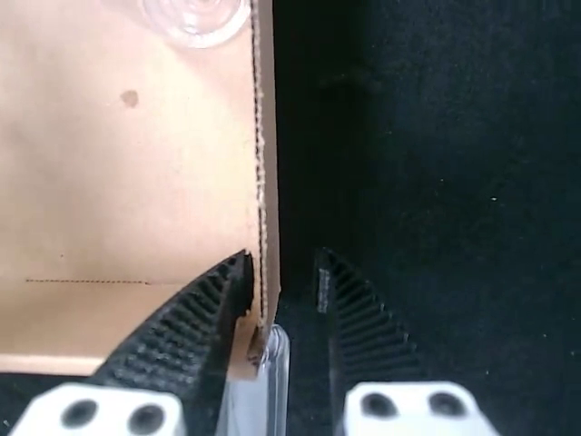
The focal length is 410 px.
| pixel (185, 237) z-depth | 0.148 metres |
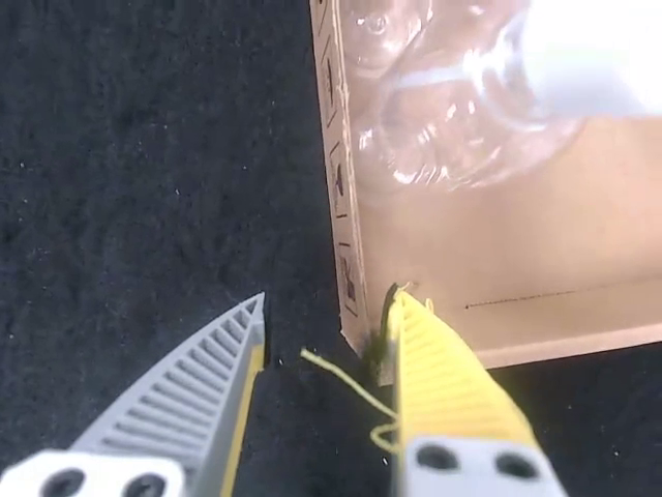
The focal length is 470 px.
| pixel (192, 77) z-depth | 0.174 metres |
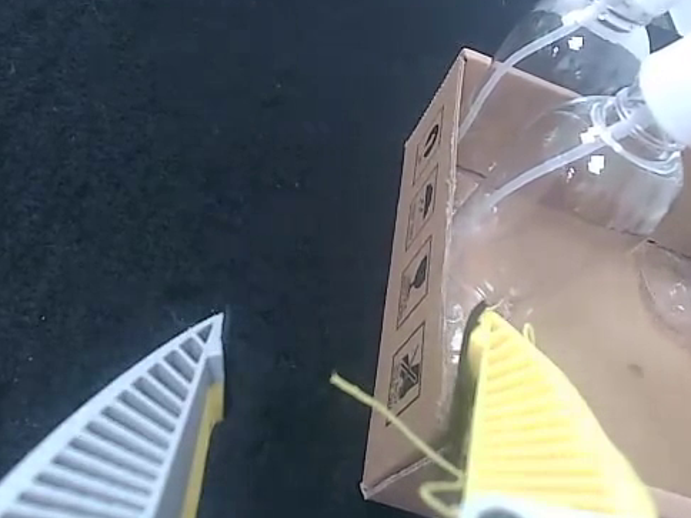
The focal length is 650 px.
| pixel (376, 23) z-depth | 0.328 metres |
